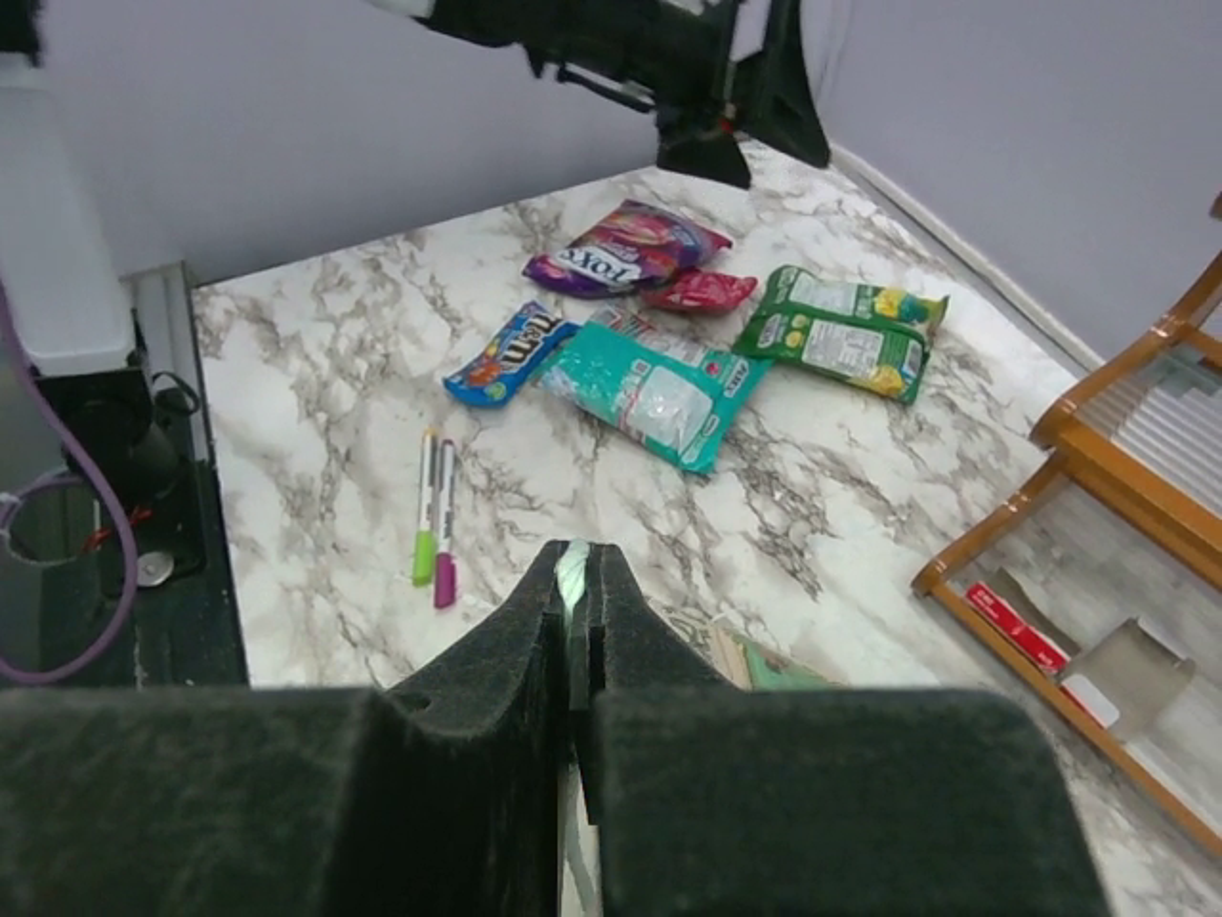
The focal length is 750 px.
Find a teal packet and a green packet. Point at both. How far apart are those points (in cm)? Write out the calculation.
Teal packet: at (652, 383), depth ≈ 59.3 cm
Green packet: at (863, 335), depth ≈ 64.0 cm
Offset across the image ≈ 18.9 cm
Depth offset = 64.0 - 59.3 = 4.7 cm
Straight-line distance = sqrt(offset across the image^2 + depth offset^2) = sqrt(18.9^2 + 4.7^2) = 19.5 cm
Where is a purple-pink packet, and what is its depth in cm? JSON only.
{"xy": [638, 247], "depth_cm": 70.8}
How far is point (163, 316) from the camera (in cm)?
72.1
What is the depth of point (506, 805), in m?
0.052
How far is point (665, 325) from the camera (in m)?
0.699
